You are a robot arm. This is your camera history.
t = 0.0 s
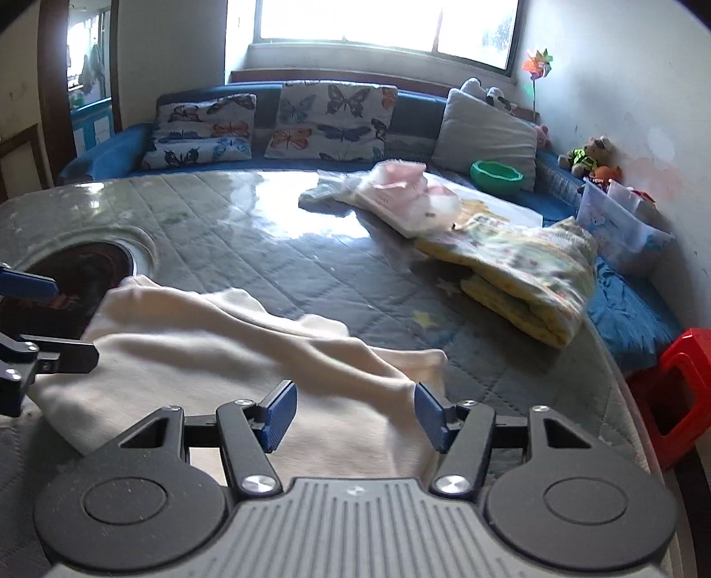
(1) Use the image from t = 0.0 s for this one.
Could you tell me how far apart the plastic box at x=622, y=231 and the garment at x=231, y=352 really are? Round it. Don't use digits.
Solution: One hundred thirty-eight centimetres
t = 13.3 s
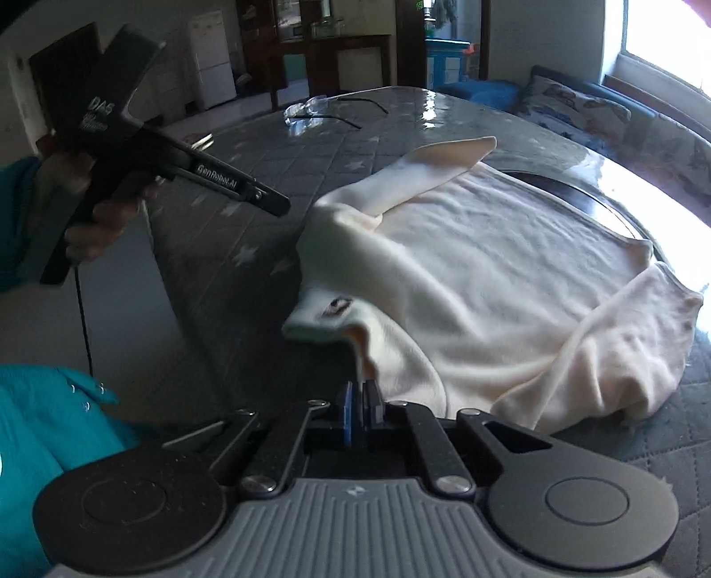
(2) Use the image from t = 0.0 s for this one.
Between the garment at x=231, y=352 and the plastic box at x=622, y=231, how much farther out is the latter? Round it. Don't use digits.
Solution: Seventy-five centimetres
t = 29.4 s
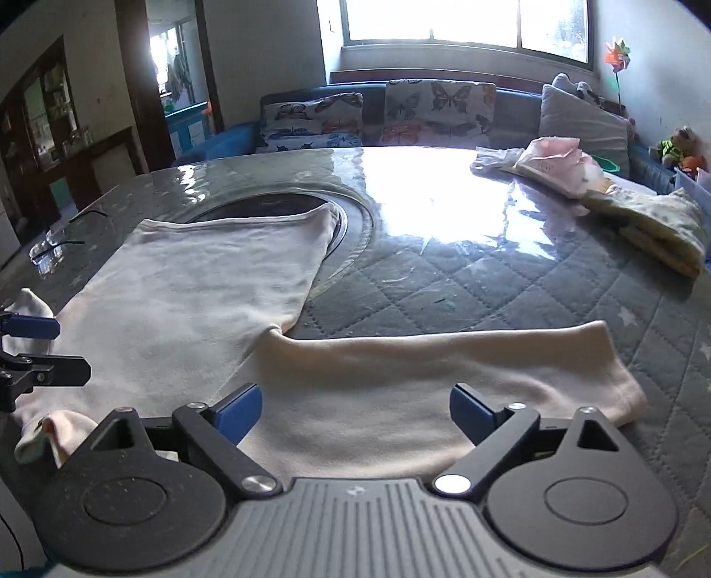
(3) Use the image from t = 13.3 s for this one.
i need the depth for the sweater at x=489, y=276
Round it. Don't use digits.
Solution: Twenty-four centimetres
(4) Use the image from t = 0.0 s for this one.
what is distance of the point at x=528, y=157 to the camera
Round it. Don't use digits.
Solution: One hundred fifty centimetres
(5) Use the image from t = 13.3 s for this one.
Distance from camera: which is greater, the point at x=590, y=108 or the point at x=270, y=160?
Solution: The point at x=590, y=108
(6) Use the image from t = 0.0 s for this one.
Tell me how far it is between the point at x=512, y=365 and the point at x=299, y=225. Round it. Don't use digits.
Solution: Twenty-seven centimetres
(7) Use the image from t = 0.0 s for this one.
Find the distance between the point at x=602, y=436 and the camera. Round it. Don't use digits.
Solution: Twenty centimetres
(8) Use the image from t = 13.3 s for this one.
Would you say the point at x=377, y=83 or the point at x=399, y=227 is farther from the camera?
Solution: The point at x=377, y=83
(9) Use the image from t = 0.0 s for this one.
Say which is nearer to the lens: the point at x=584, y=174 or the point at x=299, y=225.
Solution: The point at x=299, y=225
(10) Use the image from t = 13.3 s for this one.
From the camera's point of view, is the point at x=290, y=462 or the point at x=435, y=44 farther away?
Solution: The point at x=435, y=44
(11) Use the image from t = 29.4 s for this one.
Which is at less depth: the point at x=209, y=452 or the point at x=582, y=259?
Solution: The point at x=209, y=452
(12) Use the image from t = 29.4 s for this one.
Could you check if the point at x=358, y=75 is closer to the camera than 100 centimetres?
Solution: No
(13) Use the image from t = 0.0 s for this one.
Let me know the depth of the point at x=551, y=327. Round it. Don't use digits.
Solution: Twenty-five centimetres
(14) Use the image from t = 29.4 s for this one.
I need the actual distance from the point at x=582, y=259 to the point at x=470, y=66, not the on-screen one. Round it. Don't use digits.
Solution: Two hundred thirty-nine centimetres
